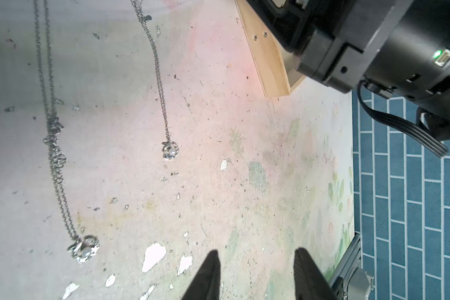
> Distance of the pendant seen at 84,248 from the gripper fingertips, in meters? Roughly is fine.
About 0.12 m straight-line.
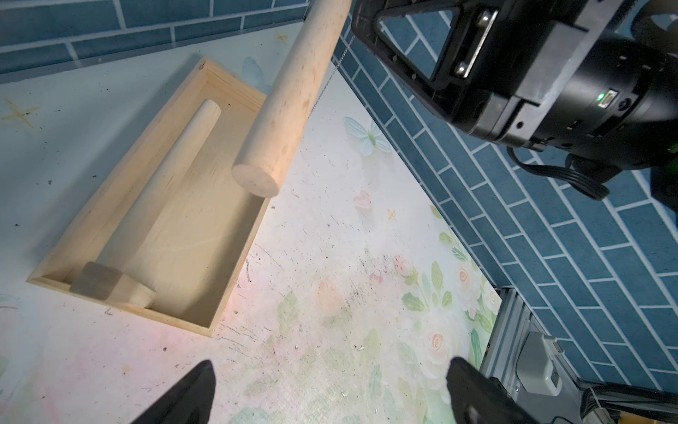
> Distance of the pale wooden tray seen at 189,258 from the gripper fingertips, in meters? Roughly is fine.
About 0.24 m straight-line.
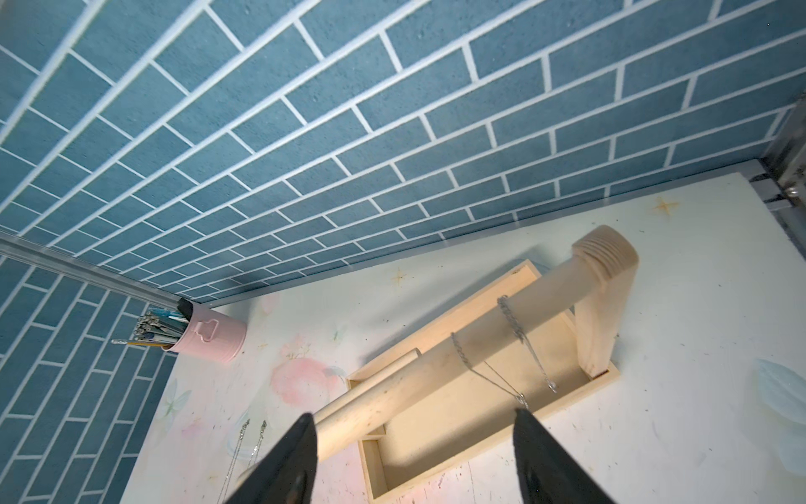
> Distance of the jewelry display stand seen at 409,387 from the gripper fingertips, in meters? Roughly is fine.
About 0.06 m straight-line.
